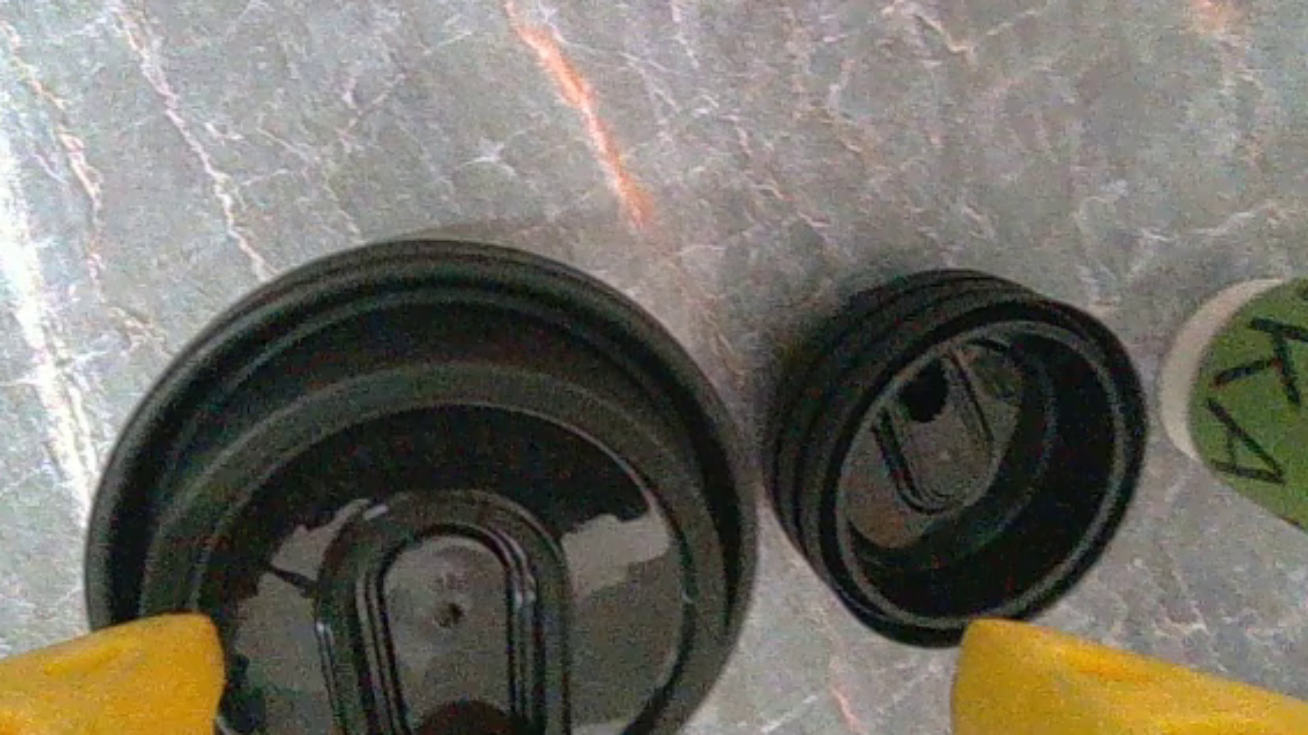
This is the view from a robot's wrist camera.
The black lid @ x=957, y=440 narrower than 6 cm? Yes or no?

No.

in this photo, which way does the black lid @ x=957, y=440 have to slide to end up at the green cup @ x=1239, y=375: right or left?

Right.

